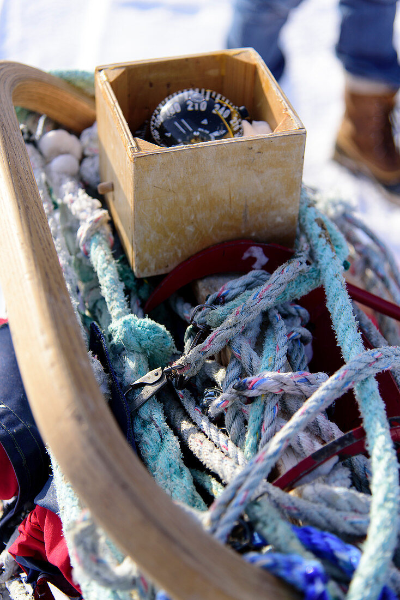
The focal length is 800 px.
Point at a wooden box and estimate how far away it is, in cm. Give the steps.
Position in the image: (201, 171)
Endpoints: (99, 66), (290, 245)
Apparent size = √((290 - 99)² + (245 - 66)²) = 262 px
True size ≈ 24.1 cm
Distance = focal length · true size / apparent size = 800 · 24.1 / 262 = 73.6 cm
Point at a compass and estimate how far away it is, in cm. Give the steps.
Position in the image: (195, 119)
Endpoints: (150, 122), (247, 114)
Apparent size = √((247 - 150)² + (122 - 114)²) = 97 px
True size ≈ 9.3 cm
Distance = focal length · true size / apparent size = 800 · 9.3 / 97 = 76.7 cm
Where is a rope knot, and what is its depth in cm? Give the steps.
Position in the image: (144, 338)
Endpoints: (114, 322), (171, 353)
Apparent size = √((171 - 114)² + (353 - 322)²) = 65 px
True size ≈ 5.7 cm
Distance = focal length · true size / apparent size = 800 · 5.7 / 65 = 70.2 cm
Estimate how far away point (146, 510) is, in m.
0.48
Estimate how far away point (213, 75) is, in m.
0.83
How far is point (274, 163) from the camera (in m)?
0.72
